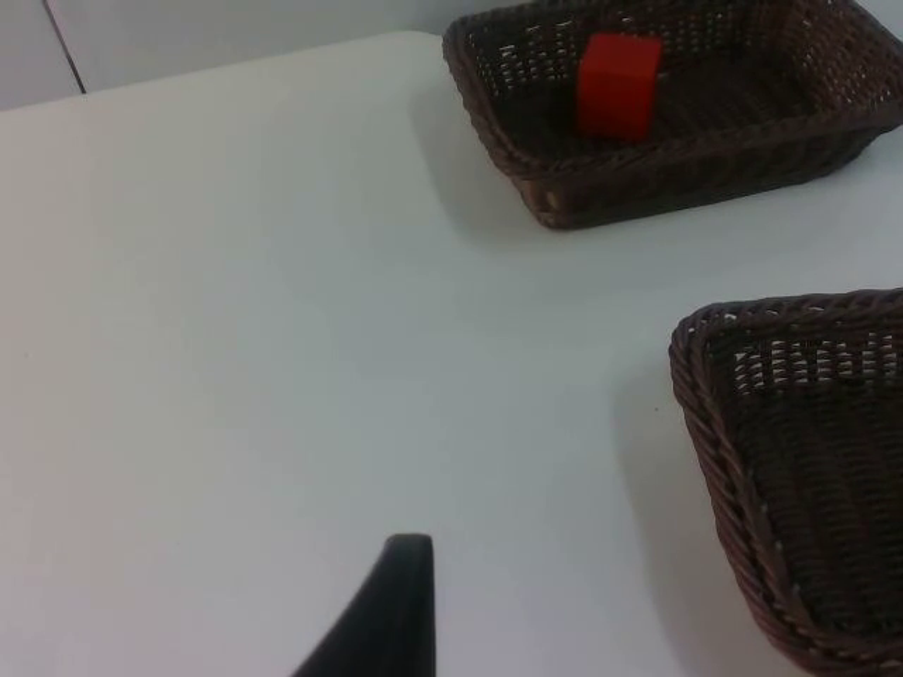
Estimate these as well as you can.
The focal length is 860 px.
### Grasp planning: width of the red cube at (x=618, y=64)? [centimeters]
About 5.1 cm, judging by the image.

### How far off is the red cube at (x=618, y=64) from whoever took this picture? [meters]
0.573 m.

